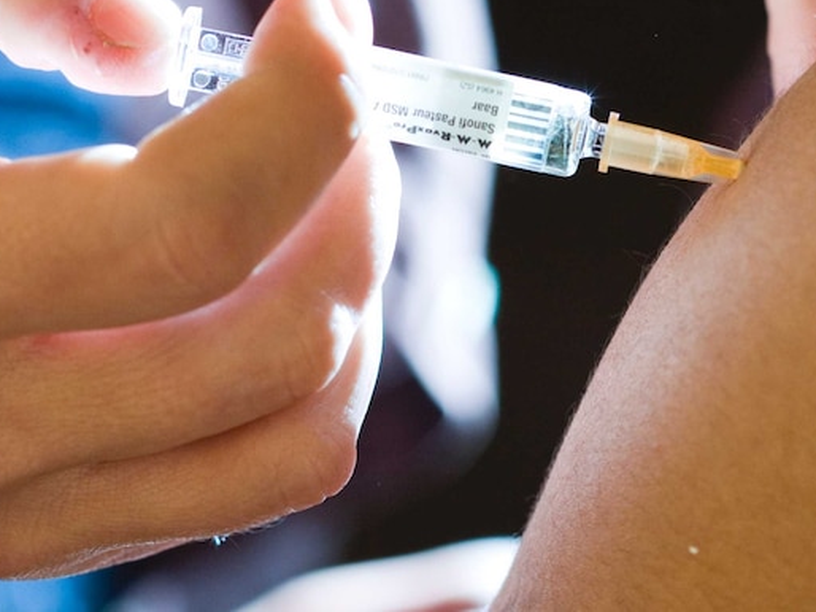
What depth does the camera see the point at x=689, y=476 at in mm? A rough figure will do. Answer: 181mm from the camera.
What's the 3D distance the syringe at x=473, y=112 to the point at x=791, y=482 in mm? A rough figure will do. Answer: They're about 73mm apart.
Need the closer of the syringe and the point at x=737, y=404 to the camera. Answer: The closer one is the point at x=737, y=404.
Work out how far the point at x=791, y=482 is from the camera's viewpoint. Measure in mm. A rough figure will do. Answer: Estimated at 174mm.
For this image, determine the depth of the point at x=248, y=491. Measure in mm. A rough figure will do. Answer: 194mm from the camera.
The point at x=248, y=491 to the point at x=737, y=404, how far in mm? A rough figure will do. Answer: 69mm
